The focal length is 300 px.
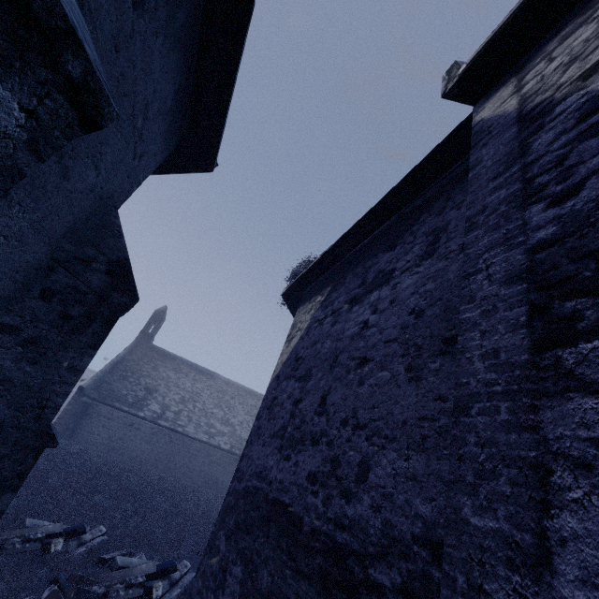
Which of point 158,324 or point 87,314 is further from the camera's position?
point 158,324

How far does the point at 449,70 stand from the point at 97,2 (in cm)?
357

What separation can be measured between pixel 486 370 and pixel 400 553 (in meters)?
1.80

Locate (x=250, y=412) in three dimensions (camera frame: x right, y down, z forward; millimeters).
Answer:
(-4781, 10973, 29141)

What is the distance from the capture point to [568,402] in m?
1.26

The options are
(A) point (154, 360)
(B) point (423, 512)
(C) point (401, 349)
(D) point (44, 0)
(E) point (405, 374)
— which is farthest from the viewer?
(A) point (154, 360)

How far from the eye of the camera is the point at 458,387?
5.85 feet

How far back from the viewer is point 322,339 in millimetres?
5805

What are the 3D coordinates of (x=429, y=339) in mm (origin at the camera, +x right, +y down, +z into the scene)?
(1402, 430, 3240)

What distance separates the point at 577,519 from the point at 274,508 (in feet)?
13.6

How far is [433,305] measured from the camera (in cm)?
343

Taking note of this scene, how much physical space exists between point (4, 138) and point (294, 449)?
182 inches

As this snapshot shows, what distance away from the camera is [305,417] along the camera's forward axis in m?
4.80

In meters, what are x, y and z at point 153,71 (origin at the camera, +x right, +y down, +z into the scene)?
(-1.78, -2.78, 3.65)

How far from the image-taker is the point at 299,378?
5.87 m

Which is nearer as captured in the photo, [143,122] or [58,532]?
[143,122]

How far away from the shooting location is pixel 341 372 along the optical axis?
4496mm

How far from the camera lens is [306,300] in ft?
26.8

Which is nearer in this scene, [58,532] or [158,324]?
[58,532]

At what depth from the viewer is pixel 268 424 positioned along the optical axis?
20.1 feet

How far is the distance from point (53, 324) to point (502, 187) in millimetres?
4792

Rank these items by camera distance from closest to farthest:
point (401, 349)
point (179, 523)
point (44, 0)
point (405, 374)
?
point (44, 0) < point (405, 374) < point (401, 349) < point (179, 523)

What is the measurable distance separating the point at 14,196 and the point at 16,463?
8.97ft
